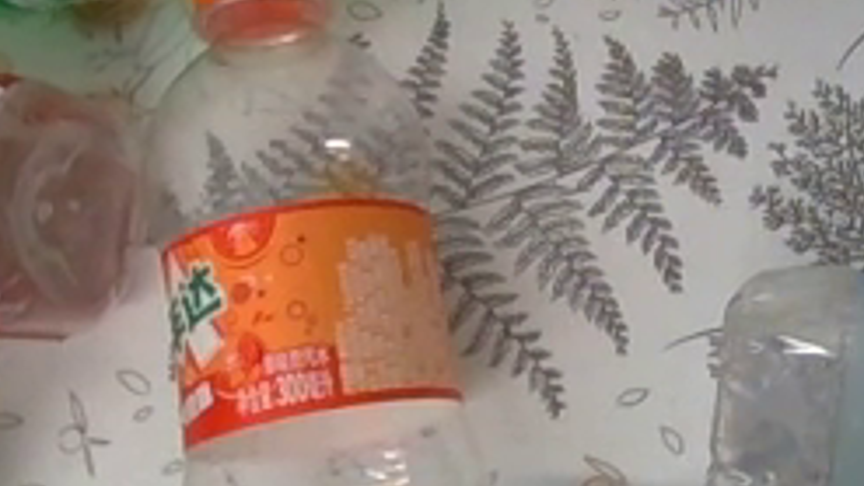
[request] If the left half of the photo were blacked out, could you still see the orange-label bottle near 302,309? Return JSON.
[reply] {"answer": "no"}
[request] To put the orange-label bottle near 302,309 at the image centre by sliding the object itself, should it move left or right? Return JSON.
[reply] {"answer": "right"}
